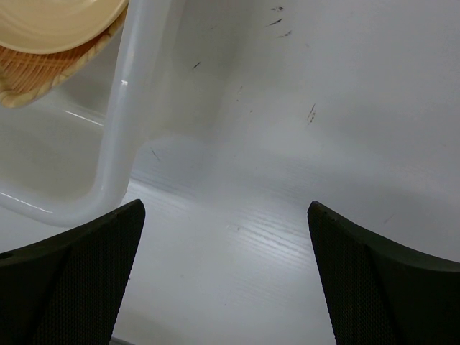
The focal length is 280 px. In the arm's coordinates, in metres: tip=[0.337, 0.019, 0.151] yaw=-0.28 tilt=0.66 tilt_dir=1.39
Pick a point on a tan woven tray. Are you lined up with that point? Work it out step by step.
Tan woven tray: at (29, 75)
Where the gripper would land if lowered vertically: (242, 160)
Offset right in the picture: about -0.171 m
Offset up in the picture: about 0.077 m
Picture right, in the arm's axes = (cos(yaw), sin(yaw)) = (cos(-0.28), sin(-0.28)) = (0.961, -0.276)
Picture up, in the arm's axes = (-sin(yaw), cos(yaw)) = (0.276, 0.961)
Move = offset right * picture right + offset up * picture up = -0.171 * (0.961, -0.276) + 0.077 * (0.276, 0.961) = (-0.143, 0.121) m
New position = tip + move = (0.337, 0.019) + (-0.143, 0.121) = (0.194, 0.140) m
Distance to move = sqrt((-0.143)^2 + 0.121^2) = 0.187 m
Lined up (within 0.02 m)? 0.187 >= 0.02, so no
